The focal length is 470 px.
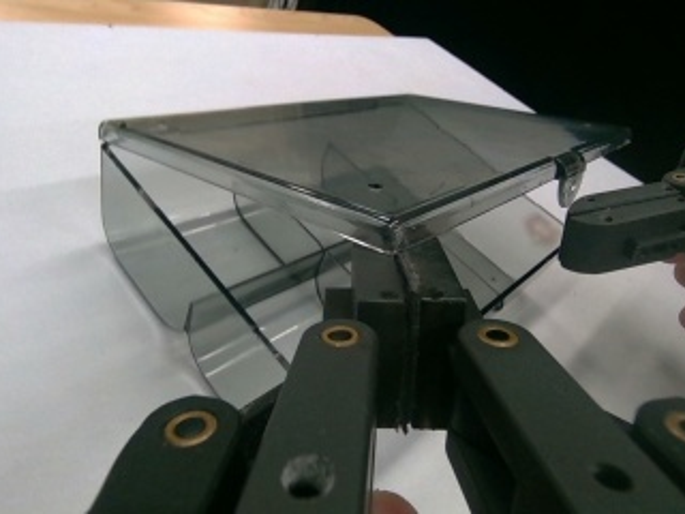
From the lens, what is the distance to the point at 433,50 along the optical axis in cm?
56.0

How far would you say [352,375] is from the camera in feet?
0.21

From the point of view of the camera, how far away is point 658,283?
0.33 m

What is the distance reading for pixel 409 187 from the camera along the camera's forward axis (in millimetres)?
114

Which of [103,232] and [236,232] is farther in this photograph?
[236,232]

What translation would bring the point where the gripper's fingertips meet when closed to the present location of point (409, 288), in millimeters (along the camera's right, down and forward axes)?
(2, 4, -30)

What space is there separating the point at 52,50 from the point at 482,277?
28.1 centimetres

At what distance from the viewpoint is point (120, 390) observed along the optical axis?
14.5 centimetres

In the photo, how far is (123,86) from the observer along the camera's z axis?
0.882ft

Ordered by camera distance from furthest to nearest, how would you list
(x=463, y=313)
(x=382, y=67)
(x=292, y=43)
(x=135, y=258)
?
(x=382, y=67), (x=292, y=43), (x=135, y=258), (x=463, y=313)

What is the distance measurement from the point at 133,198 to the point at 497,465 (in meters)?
0.13

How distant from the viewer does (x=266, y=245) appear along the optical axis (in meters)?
0.21

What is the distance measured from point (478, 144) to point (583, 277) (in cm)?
16.5

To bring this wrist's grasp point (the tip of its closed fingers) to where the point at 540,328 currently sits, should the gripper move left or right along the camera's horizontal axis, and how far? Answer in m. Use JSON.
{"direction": "right", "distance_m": 0.094}

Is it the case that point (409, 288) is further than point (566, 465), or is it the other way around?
point (409, 288)

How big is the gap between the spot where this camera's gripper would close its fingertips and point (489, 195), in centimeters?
3.6

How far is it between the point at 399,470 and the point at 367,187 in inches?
4.01

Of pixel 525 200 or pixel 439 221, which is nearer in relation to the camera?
pixel 439 221

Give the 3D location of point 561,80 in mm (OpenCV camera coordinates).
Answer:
(430, -346, 904)

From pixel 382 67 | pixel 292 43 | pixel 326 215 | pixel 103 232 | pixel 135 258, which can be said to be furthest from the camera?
pixel 382 67

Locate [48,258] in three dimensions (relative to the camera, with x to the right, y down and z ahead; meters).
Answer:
(-0.108, 0.000, 0.170)

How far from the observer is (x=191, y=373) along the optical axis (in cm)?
15.7

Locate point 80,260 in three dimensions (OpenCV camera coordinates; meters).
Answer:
(-0.099, 0.001, 0.174)

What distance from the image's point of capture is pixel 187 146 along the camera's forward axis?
14.3 cm

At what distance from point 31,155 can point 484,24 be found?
3.414 ft

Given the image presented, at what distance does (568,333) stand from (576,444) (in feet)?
0.72

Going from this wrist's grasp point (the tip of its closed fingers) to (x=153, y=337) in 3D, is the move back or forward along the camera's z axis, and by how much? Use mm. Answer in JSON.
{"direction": "forward", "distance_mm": 50}
